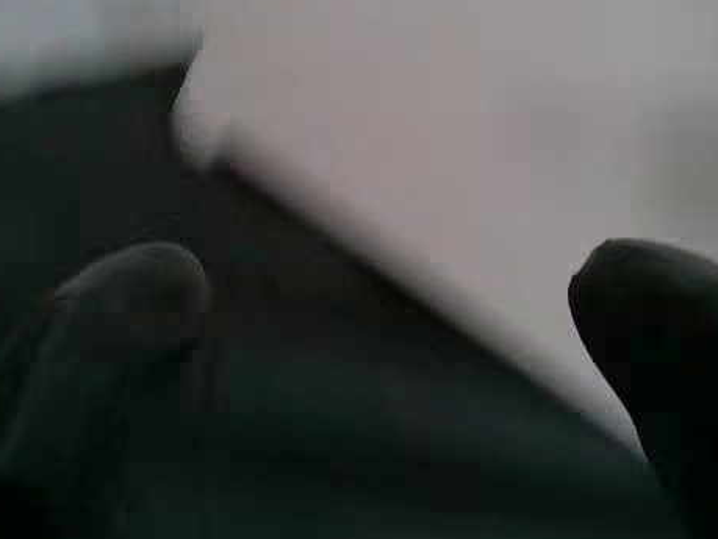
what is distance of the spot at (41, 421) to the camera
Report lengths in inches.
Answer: 2.3
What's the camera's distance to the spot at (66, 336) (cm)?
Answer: 6.6
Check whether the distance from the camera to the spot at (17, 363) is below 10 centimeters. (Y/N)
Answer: Y
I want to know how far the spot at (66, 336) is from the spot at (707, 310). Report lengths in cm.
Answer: 7.0
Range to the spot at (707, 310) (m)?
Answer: 0.072
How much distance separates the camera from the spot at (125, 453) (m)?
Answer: 0.073
